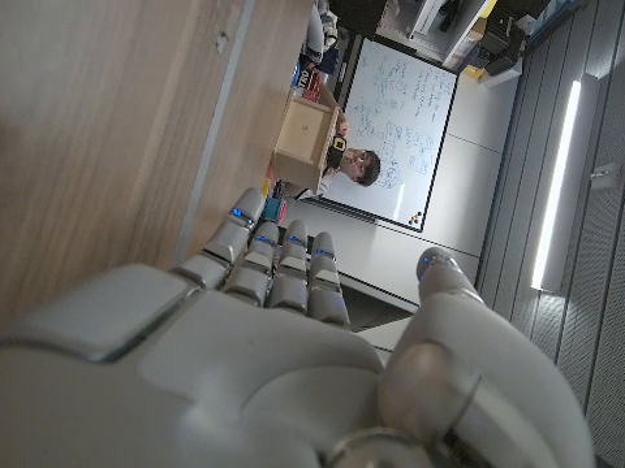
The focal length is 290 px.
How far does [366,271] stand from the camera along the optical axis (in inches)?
86.48

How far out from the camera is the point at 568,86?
1.76 metres

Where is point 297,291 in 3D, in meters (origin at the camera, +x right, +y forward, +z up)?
(-0.005, 0.115, -0.021)

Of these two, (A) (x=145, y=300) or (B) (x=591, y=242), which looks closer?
(A) (x=145, y=300)

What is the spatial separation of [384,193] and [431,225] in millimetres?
522

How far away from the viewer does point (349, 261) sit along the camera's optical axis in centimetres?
219.3

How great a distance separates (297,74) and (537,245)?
1.82m

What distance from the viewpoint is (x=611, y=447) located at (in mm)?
1054

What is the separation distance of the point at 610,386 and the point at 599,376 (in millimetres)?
57

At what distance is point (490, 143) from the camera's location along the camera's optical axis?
225.7 centimetres

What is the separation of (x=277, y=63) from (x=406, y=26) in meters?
2.26

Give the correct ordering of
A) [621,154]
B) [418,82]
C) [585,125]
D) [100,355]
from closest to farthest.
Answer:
1. [100,355]
2. [621,154]
3. [585,125]
4. [418,82]

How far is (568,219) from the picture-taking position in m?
1.50

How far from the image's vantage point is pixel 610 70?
1.49m

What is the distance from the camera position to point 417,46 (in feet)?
7.08

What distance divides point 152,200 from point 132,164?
0.115 ft

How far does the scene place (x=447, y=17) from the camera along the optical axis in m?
2.11

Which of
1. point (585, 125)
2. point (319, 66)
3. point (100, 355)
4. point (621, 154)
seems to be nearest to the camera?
point (100, 355)

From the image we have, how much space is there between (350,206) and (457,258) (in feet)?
3.29

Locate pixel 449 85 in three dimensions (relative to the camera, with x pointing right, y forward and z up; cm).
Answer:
(103.7, 207.4, 103.3)

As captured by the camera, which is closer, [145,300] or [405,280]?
[145,300]

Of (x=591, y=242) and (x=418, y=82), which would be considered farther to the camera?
(x=418, y=82)

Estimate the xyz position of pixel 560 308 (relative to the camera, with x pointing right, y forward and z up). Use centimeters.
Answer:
(138.9, 144.6, -38.7)
